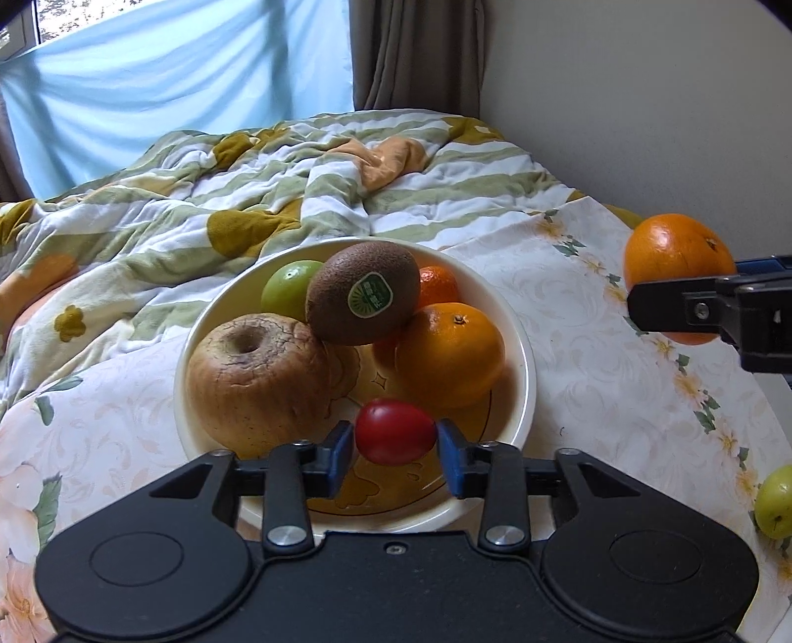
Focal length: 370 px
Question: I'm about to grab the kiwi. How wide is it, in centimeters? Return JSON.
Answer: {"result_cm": 5.3}

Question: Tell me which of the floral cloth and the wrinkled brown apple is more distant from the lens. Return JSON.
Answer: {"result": "floral cloth"}

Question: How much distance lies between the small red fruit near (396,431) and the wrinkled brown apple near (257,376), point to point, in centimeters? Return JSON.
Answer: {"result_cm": 5.9}

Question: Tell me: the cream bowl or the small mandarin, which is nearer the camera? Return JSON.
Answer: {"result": "cream bowl"}

